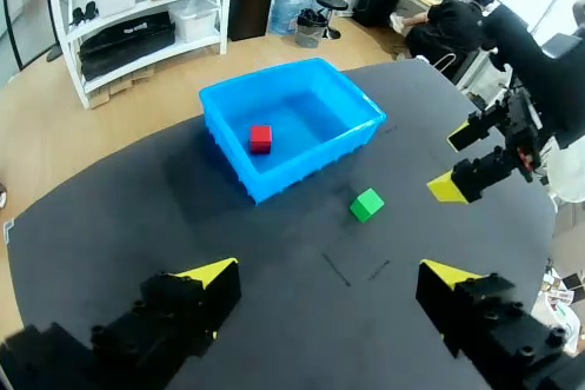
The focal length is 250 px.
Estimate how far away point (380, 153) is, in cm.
41.9
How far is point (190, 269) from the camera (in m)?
0.235
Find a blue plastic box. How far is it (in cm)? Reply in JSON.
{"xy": [320, 117], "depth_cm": 42.2}
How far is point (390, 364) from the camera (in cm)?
23.1
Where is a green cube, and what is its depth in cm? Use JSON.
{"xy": [367, 203], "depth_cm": 32.0}
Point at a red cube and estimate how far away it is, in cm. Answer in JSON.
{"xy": [260, 140], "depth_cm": 32.3}
